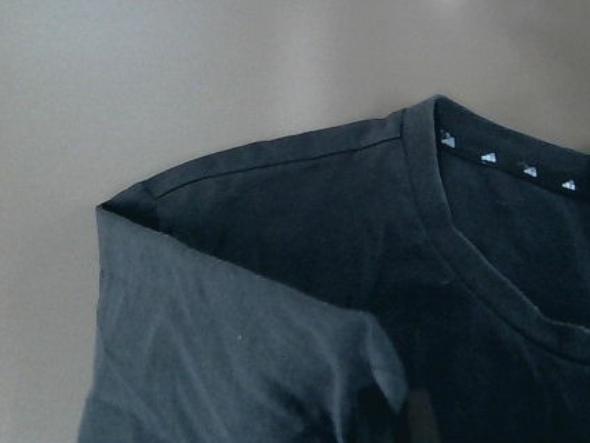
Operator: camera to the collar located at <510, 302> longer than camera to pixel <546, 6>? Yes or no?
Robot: No.
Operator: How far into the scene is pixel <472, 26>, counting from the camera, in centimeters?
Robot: Approx. 33.0 centimeters.
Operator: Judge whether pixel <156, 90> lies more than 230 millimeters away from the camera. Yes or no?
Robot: Yes.
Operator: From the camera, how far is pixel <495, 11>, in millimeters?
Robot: Approx. 333 millimeters.
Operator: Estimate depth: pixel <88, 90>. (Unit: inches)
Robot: Approx. 12.2 inches.
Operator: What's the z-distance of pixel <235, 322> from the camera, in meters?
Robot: Approx. 0.232 meters.
